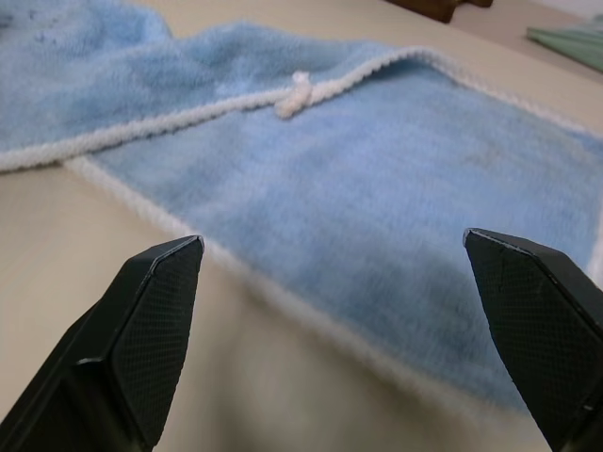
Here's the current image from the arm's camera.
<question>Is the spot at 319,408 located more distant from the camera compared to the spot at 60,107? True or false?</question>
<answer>False</answer>
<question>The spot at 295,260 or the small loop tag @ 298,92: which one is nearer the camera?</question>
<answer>The spot at 295,260</answer>
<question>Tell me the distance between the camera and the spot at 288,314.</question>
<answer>12.7 cm</answer>
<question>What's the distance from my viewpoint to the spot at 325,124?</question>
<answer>20.7 cm</answer>
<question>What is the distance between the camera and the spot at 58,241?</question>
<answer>13.8 cm</answer>
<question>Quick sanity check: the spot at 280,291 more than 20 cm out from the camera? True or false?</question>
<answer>False</answer>
